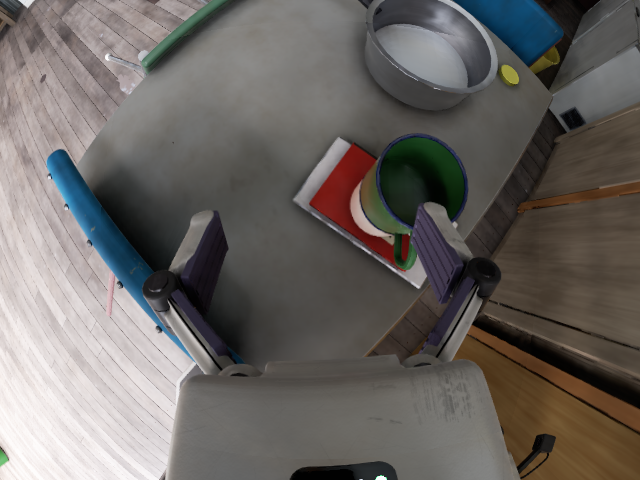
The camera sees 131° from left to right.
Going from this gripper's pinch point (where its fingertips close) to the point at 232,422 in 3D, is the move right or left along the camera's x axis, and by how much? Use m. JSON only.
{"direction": "left", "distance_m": 0.017}

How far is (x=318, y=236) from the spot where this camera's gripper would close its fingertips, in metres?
0.266

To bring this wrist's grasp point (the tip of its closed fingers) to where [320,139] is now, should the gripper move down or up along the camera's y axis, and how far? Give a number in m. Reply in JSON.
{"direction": "up", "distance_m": 0.144}

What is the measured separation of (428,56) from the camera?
40.9 centimetres

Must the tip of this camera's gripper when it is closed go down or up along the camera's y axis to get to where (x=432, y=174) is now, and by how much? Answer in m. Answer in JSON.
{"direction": "up", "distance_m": 0.062}

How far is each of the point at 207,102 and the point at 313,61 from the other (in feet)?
0.623

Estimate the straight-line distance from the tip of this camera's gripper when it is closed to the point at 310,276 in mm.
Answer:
272

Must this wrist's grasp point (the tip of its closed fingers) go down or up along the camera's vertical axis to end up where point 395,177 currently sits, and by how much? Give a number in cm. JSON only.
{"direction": "up", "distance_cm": 6.2}

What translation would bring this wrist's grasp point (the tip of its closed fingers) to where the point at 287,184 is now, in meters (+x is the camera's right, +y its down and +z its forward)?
(-0.047, -0.074, 0.265)

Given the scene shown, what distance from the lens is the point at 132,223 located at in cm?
39.4

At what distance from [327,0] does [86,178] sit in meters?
0.578

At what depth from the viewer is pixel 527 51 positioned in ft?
1.406

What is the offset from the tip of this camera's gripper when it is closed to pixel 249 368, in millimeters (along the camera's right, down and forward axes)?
(-19, 41, -69)

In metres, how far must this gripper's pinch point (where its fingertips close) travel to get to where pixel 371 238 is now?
0.254

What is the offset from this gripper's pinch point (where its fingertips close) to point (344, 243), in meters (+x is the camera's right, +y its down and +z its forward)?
(0.036, 0.012, 0.267)

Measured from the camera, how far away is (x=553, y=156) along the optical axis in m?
1.184

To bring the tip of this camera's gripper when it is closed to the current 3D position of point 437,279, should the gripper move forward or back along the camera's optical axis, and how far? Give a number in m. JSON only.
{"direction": "back", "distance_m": 0.025}

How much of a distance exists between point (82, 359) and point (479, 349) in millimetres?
2034

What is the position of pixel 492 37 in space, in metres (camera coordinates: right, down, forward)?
(0.379, -0.445, 0.416)

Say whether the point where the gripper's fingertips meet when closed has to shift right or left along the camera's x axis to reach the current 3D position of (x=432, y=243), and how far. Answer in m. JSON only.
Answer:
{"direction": "right", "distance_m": 0.050}
